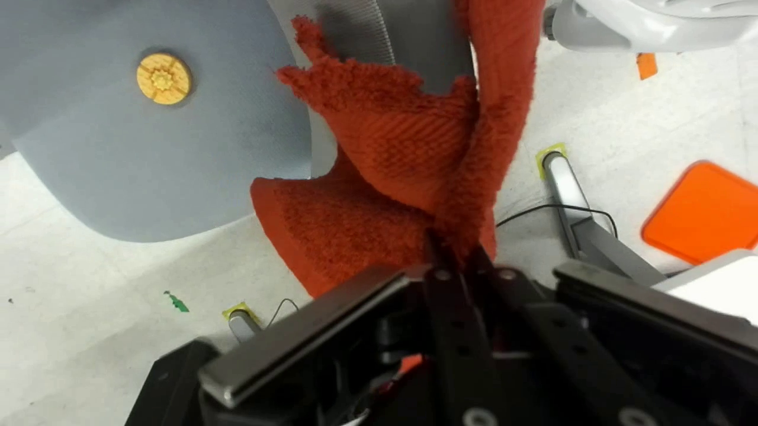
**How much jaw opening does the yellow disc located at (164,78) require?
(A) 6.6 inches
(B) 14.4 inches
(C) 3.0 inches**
(C)

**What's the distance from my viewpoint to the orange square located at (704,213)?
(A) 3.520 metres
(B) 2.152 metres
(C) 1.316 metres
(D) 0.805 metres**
(C)

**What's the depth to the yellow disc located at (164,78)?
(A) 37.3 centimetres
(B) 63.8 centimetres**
(B)

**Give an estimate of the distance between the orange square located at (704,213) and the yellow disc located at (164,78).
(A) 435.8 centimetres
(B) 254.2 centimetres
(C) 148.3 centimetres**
(C)

